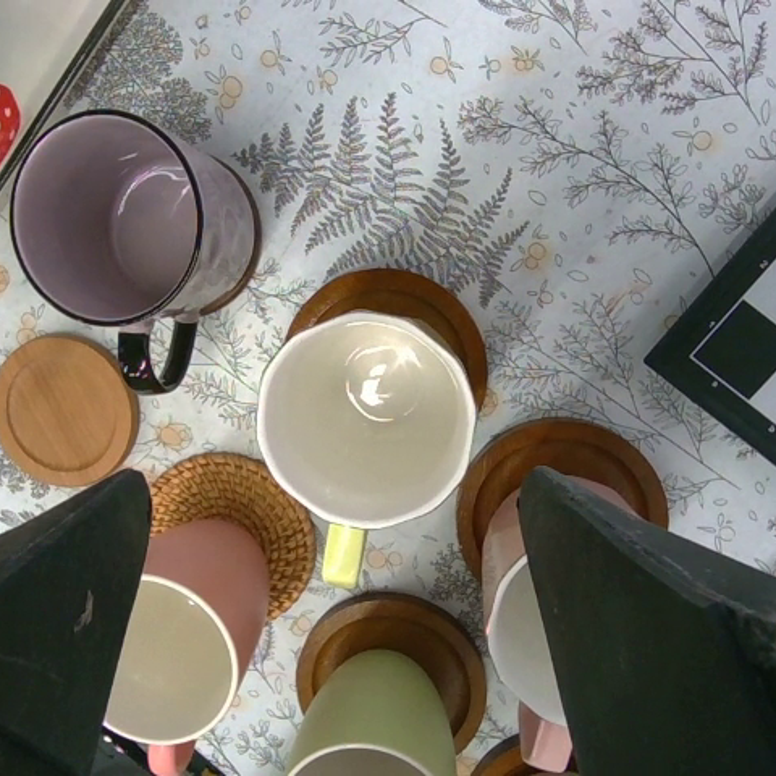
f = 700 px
fingers to the pink cup at pixel (180, 645) forward along the gripper's axis: 4.4 centimeters.
the woven coaster at pixel (238, 492) depth along approach from the gripper tips: 13.2 centimeters.
fingertip-to-woven coaster at pixel (238, 492) lateral offset: Left by 5.6 centimeters.
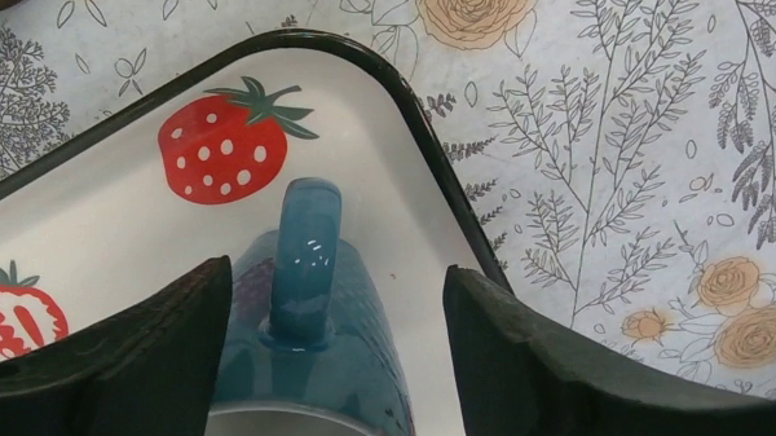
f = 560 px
fingertip-to-blue mug at pixel (317, 382) lateral offset: Left by 0.6 centimeters.
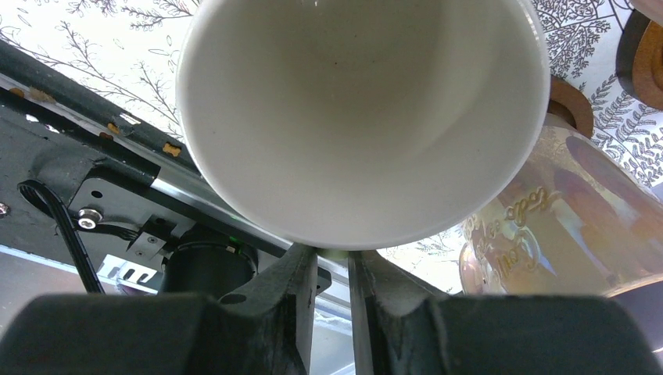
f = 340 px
fingertip-to-glossy patterned cup at pixel (555, 211) lateral offset: Right by 9.7 centimeters.
